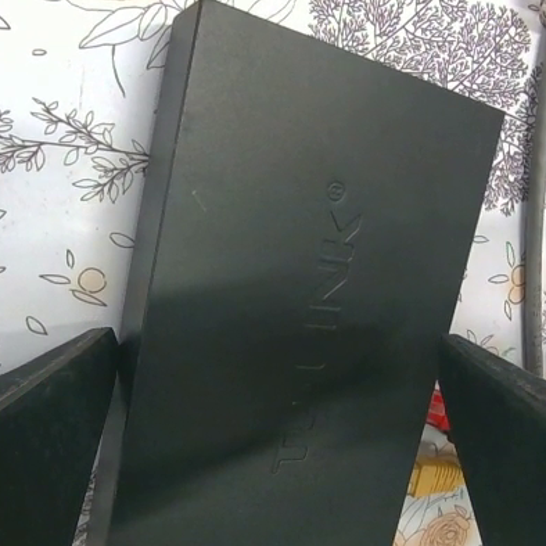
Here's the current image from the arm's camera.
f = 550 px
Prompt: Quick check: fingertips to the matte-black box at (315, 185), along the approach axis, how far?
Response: 0.027 m.

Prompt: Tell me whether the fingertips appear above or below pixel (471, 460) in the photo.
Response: Above.

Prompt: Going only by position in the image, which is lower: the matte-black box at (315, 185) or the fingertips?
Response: The fingertips.

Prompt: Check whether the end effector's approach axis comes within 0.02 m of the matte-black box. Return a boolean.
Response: False

